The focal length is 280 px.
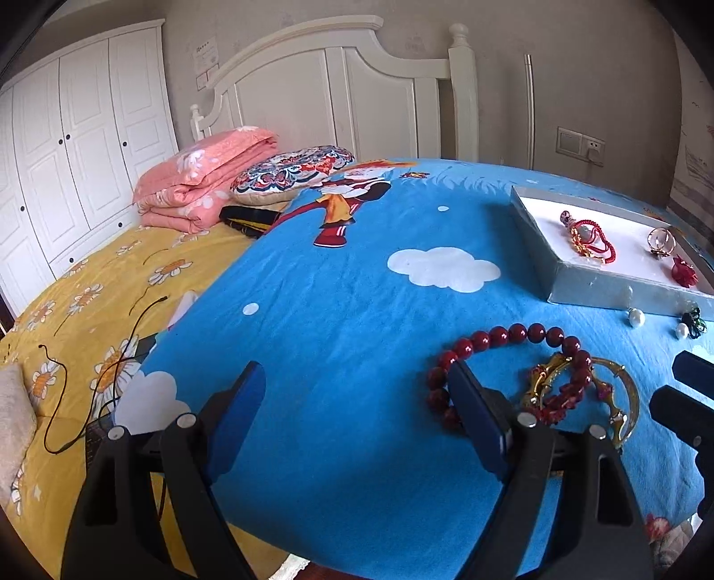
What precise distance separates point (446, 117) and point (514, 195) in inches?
25.63

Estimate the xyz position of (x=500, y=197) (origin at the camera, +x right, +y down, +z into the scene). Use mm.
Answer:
(193, -129, 317)

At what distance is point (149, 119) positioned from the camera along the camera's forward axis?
1.23 meters

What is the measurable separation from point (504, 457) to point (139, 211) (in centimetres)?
159.9

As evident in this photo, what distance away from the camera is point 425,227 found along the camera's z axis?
260mm

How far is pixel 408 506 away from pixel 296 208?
1.115ft

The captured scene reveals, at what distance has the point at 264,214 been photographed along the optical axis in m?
0.63

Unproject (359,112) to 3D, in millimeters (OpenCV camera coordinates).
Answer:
(12, -638, 821)

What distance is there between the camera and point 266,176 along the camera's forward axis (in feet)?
2.07

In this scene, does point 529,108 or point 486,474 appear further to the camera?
point 529,108

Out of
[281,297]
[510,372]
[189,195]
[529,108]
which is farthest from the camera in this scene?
[189,195]

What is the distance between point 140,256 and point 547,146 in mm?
1419

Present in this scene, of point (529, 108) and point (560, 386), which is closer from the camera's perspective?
point (560, 386)

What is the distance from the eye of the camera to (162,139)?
55.01 inches

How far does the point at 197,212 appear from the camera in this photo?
81.3 cm

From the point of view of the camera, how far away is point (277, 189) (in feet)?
2.06

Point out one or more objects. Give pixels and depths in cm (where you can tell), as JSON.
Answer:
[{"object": "red bead bracelet", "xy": [504, 334]}, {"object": "gold bangle", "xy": [624, 402]}, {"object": "grey tray", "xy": [594, 290]}, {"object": "yellow flowered sheet", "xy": [89, 290]}, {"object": "black cable", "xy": [93, 401]}, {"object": "folded pink quilt", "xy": [201, 183], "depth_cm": 78.3}]

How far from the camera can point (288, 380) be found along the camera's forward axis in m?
0.14
